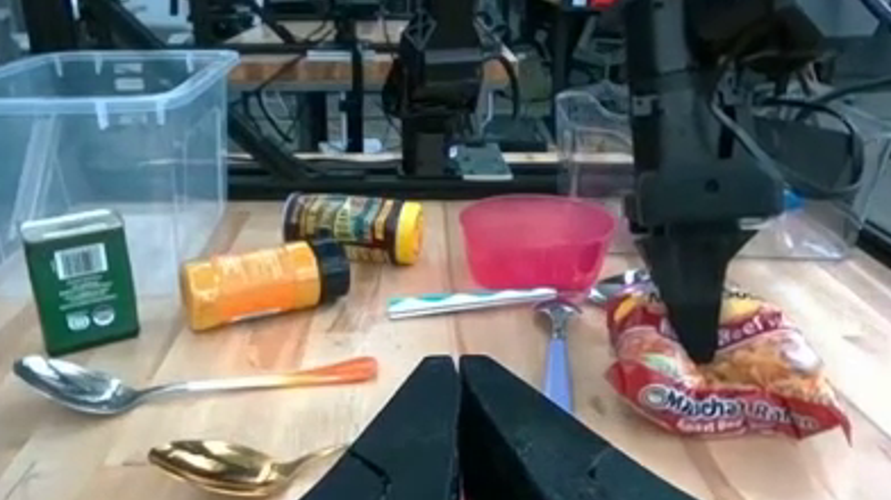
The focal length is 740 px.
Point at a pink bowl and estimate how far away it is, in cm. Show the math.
Position in the image: (512, 228)
Edge pixels: (467, 243), (608, 243)
Span in pixels = 608 - 467 = 141 px
Real span ≈ 10.4 cm
Depth = focal length * real span / span in pixels = 740 * 10.4 / 141 = 54.6 cm
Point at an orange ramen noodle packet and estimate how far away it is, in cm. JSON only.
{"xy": [760, 392], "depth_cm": 37.6}
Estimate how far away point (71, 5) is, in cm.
69.9
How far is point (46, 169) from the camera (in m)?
0.51
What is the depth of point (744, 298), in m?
0.42
